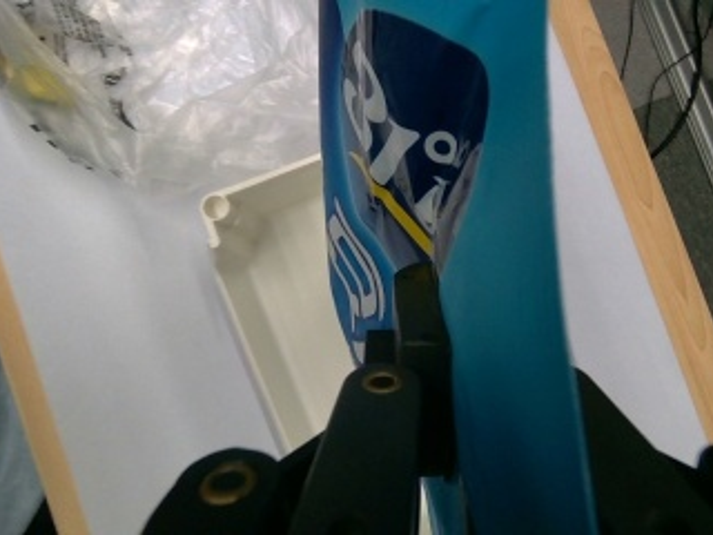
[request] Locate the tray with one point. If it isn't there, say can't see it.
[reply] (270, 277)
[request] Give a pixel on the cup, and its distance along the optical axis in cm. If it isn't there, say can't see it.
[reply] can't see it
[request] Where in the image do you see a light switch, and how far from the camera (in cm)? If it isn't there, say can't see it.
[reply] can't see it
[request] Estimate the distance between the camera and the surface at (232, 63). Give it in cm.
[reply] 41.7 cm.
